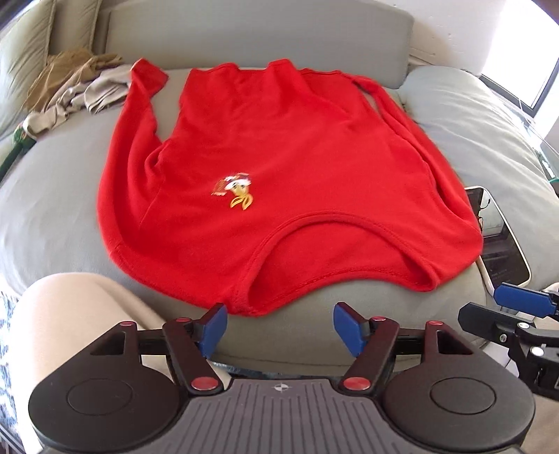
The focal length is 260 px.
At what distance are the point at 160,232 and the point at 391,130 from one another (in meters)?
0.379

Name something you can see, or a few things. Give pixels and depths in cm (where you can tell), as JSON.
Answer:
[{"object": "grey sofa cushion", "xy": [52, 182]}, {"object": "red long-sleeved shirt", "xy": [280, 168], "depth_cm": 28.3}]

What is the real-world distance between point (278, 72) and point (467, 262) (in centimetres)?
47.5

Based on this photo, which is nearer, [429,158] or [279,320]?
[279,320]

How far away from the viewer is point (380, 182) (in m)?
0.287

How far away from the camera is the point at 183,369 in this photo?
2.54 inches

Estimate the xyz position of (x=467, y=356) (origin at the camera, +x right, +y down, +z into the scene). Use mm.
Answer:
(59, 36, 61)

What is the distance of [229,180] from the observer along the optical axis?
0.261 meters

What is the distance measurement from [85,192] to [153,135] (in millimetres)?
119

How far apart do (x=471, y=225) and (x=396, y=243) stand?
0.123 meters

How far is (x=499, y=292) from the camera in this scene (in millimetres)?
162

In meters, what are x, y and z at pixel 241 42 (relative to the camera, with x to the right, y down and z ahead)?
(-0.098, -0.490, 0.480)

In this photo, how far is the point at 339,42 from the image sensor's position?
47.1 cm

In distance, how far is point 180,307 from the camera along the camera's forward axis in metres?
0.188

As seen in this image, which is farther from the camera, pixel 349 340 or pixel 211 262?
pixel 211 262

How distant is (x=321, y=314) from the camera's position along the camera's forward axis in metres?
0.197

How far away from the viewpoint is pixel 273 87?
0.418 metres

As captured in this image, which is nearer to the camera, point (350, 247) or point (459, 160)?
point (350, 247)
